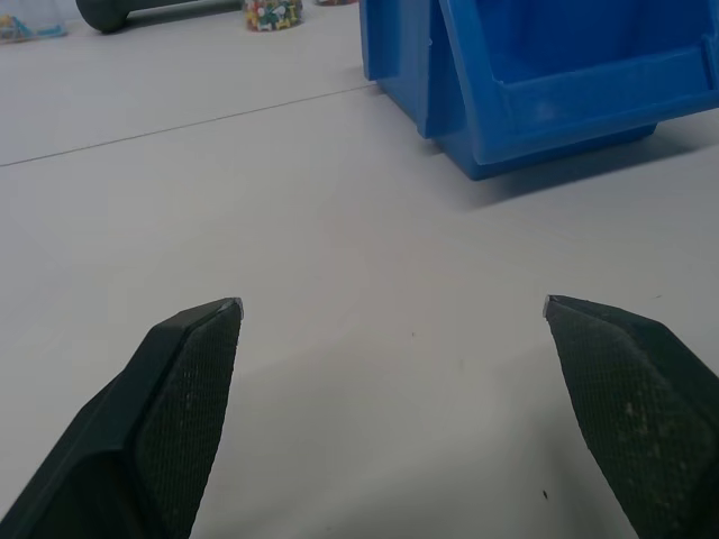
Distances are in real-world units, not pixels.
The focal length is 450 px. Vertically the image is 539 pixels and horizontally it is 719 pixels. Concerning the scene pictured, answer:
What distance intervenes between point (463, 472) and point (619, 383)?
4.8 centimetres

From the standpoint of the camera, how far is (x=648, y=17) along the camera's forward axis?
198 mm

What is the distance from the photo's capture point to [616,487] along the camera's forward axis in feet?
0.242

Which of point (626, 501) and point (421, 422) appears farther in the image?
point (421, 422)

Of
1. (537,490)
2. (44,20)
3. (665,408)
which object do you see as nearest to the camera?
(665,408)

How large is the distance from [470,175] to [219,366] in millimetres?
152

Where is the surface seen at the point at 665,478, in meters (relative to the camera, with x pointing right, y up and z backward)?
(0.044, -0.030, -0.063)

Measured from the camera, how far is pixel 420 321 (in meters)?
0.144

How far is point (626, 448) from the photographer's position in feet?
0.235

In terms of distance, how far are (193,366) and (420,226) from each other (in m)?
0.125

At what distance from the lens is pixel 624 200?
18.5 cm

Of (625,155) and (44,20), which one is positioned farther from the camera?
(44,20)

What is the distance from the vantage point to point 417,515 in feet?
0.327

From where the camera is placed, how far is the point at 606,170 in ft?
0.658

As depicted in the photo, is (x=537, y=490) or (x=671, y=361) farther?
(x=537, y=490)

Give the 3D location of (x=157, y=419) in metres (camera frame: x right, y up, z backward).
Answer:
(-0.028, -0.021, -0.062)

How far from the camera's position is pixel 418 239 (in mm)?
176

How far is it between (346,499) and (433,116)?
158 millimetres

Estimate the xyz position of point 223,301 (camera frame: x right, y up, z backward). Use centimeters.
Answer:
(-3.0, -0.7, -9.6)

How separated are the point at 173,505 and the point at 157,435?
1.3 cm

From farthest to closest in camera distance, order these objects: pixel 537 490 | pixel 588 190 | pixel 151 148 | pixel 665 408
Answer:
1. pixel 151 148
2. pixel 588 190
3. pixel 537 490
4. pixel 665 408

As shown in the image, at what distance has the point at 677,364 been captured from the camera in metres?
0.066

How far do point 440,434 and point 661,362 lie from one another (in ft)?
0.198
